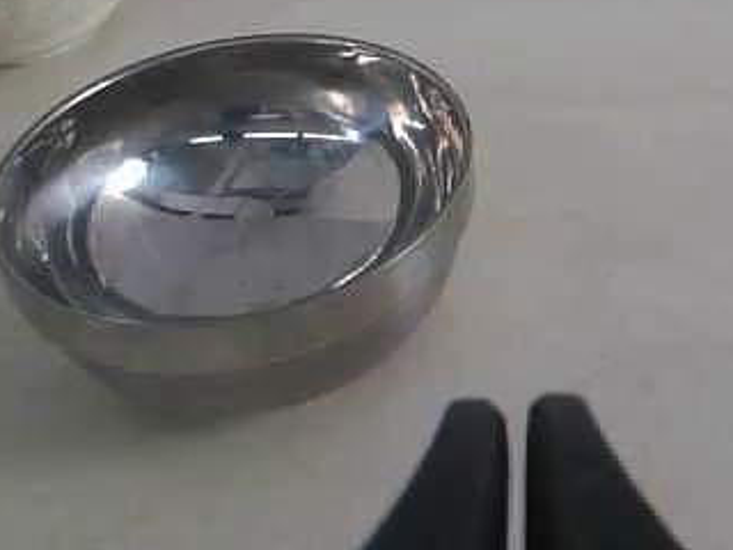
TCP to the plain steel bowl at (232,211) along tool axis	26.1 centimeters
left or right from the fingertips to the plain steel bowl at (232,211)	left
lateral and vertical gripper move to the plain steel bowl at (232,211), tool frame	left: 9.7 centimeters and down: 7.5 centimeters
